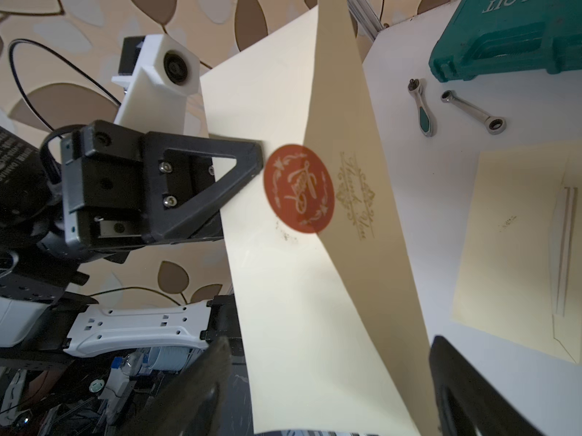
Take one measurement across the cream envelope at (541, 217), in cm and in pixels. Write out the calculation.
Actual size ~ 21.3 cm
Endpoints: (519, 343), (555, 142)
Apparent size = sqrt((555 - 519)**2 + (343 - 142)**2) = 204 px
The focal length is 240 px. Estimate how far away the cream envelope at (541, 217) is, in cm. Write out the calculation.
Distance from the camera = focal length * actual size / apparent size = 240 * 21.3 / 204 = 25.1 cm
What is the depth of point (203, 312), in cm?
40.6
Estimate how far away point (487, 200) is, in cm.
31.1
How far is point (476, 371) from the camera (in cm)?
7.4
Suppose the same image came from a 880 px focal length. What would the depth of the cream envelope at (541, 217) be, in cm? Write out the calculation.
Distance from the camera = focal length * actual size / apparent size = 880 * 21.3 / 204 = 91.9 cm
